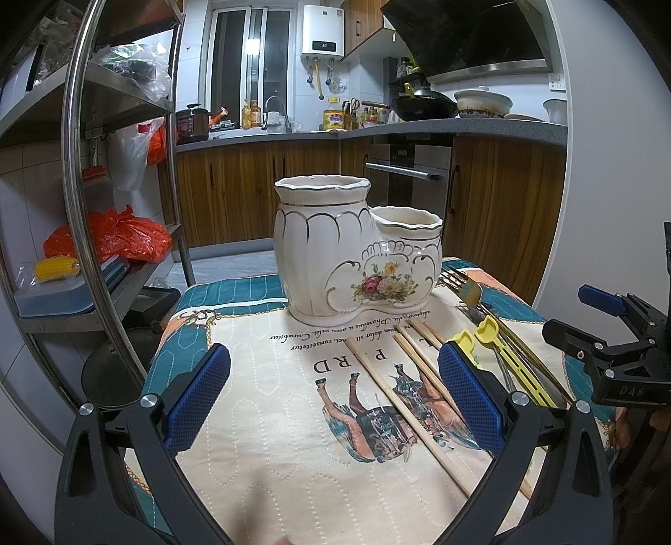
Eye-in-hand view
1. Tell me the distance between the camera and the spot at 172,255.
The spot at 172,255 sits 152.5 cm from the camera.
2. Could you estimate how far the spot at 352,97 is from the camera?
The camera's distance to the spot at 352,97 comes out to 174.4 cm.
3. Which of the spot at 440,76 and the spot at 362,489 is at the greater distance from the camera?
Between the spot at 440,76 and the spot at 362,489, the more distant from the lens is the spot at 440,76.
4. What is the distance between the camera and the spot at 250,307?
Measured from the camera, the spot at 250,307 is 26.8 cm away.
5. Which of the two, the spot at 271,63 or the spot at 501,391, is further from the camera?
For the spot at 271,63 versus the spot at 501,391, the deeper object is the spot at 271,63.
